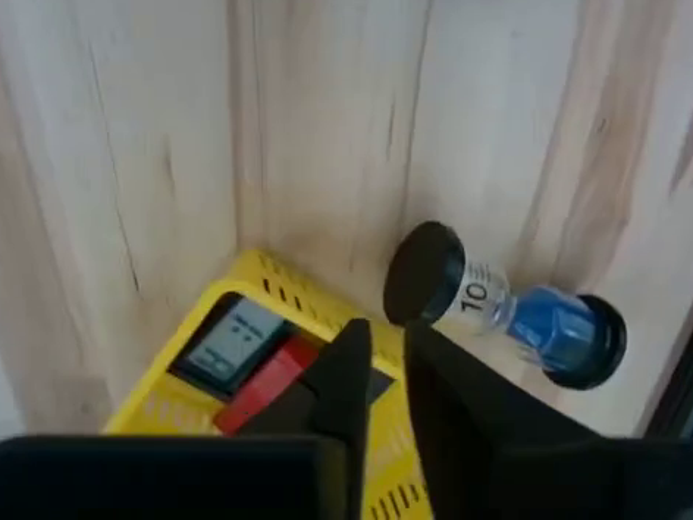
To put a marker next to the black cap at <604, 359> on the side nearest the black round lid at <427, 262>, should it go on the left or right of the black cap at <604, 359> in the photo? left
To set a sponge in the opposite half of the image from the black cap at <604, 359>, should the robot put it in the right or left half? left
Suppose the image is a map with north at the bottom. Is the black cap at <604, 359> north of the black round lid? yes
